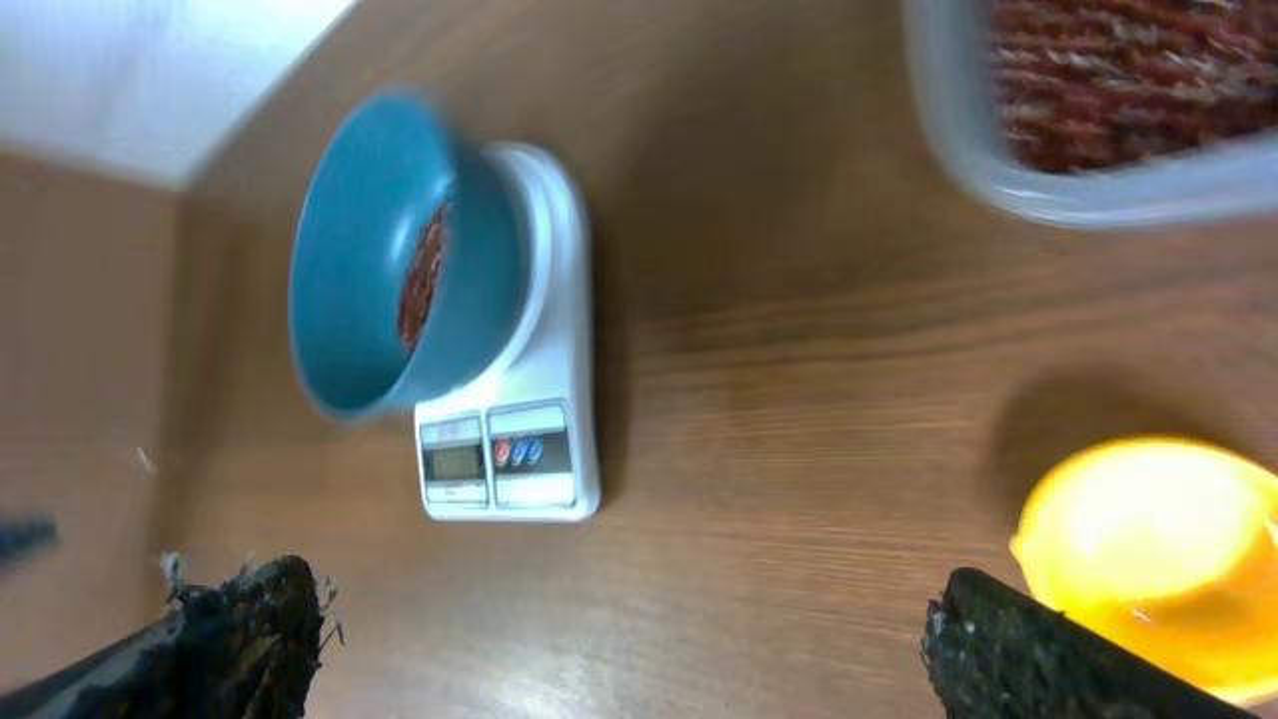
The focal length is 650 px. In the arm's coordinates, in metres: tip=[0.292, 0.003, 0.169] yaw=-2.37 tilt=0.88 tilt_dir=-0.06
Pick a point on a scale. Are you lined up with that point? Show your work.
Scale: at (508, 458)
Going straight down, the gripper lands at: (948, 526)
Error right in the picture: about -0.227 m
Error up in the picture: about 0.027 m
Picture right, in the arm's axes = (cos(yaw), sin(yaw)) = (cos(-2.37), sin(-2.37)) = (-0.717, -0.697)
Picture up, in the arm's axes = (-sin(yaw), cos(yaw)) = (0.697, -0.717)
Move = error right * picture right + error up * picture up = -0.227 * (-0.717, -0.697) + 0.027 * (0.697, -0.717) = (0.182, 0.139) m
New position = tip + move = (0.292, 0.003) + (0.182, 0.139) = (0.474, 0.142) m
Length of the move = sqrt(0.182^2 + 0.139^2) = 0.229 m
Lined up (within 0.02 m)? 0.229 >= 0.02, so no
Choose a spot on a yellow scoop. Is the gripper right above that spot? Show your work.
Yellow scoop: at (1143, 546)
Going straight down, the gripper lands at: (948, 526)
Error right in the picture: about 0.056 m
Error up in the picture: about -0.001 m
Picture right, in the arm's axes = (cos(yaw), sin(yaw)) = (cos(-2.37), sin(-2.37)) = (-0.717, -0.697)
Picture up, in the arm's axes = (-sin(yaw), cos(yaw)) = (0.697, -0.717)
Move = error right * picture right + error up * picture up = 0.056 * (-0.717, -0.697) + (-0.001) * (0.697, -0.717) = (-0.041, -0.038) m
New position = tip + move = (0.292, 0.003) + (-0.041, -0.038) = (0.251, -0.035) m
Length of the move = sqrt((-0.041)^2 + (-0.038)^2) = 0.056 m
Lined up (within 0.02 m)? 0.056 >= 0.02, so no
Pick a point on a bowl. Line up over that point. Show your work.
Bowl: at (402, 166)
Going straight down, the gripper lands at: (948, 526)
Error right in the picture: about -0.269 m
Error up in the picture: about 0.196 m
Picture right, in the arm's axes = (cos(yaw), sin(yaw)) = (cos(-2.37), sin(-2.37)) = (-0.717, -0.697)
Picture up, in the arm's axes = (-sin(yaw), cos(yaw)) = (0.697, -0.717)
Move = error right * picture right + error up * picture up = -0.269 * (-0.717, -0.697) + 0.196 * (0.697, -0.717) = (0.329, 0.047) m
New position = tip + move = (0.292, 0.003) + (0.329, 0.047) = (0.621, 0.050) m
Length of the move = sqrt(0.329^2 + 0.047^2) = 0.332 m
Lined up to begin with (within 0.02 m)? 0.332 >= 0.02, so no
